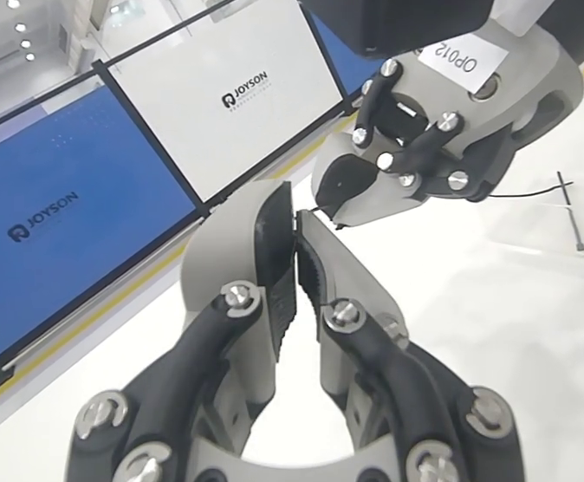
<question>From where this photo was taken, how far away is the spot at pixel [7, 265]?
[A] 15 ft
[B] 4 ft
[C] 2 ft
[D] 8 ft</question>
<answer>D</answer>
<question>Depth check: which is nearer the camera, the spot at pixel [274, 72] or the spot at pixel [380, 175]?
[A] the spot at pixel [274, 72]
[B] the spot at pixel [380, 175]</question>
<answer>B</answer>
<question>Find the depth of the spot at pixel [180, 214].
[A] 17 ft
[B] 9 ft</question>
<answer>B</answer>
